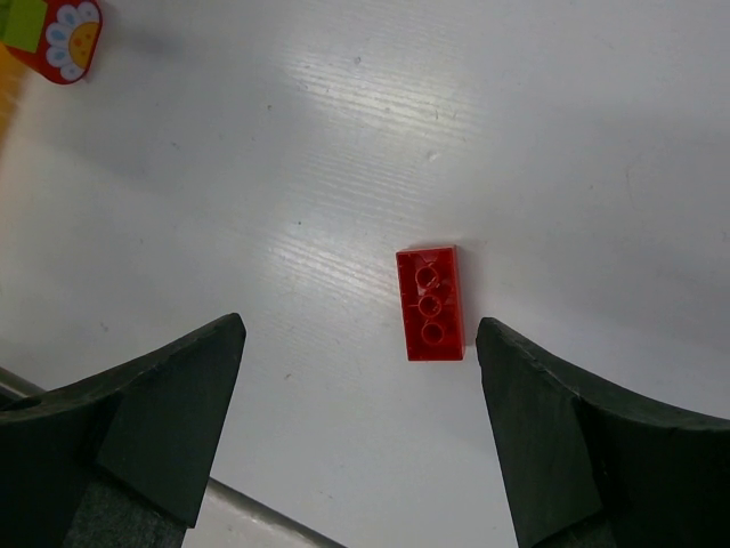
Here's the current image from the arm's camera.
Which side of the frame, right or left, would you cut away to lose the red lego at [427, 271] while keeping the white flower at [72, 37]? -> right
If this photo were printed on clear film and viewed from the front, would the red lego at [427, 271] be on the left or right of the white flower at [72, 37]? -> right
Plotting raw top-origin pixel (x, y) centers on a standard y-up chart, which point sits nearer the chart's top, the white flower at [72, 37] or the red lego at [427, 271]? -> the red lego
